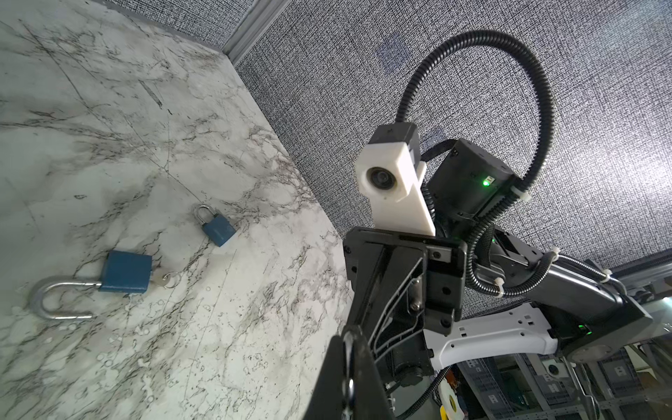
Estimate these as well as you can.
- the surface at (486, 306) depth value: 0.722 meters.
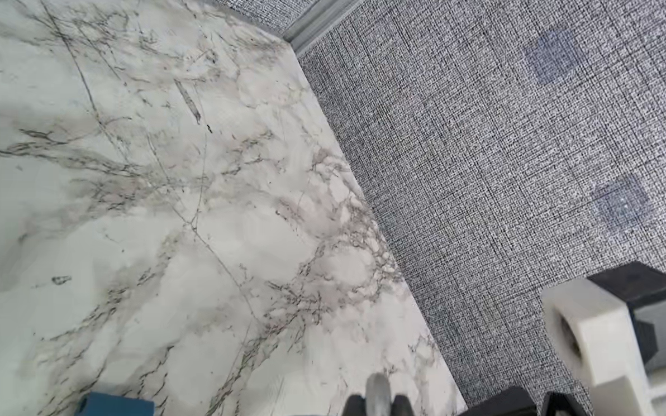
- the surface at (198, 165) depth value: 0.358 meters.
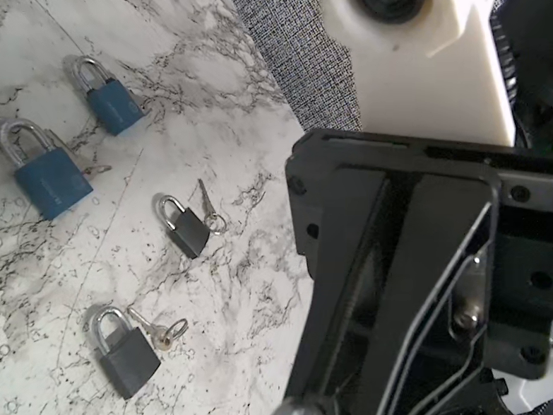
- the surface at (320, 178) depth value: 0.164 meters.
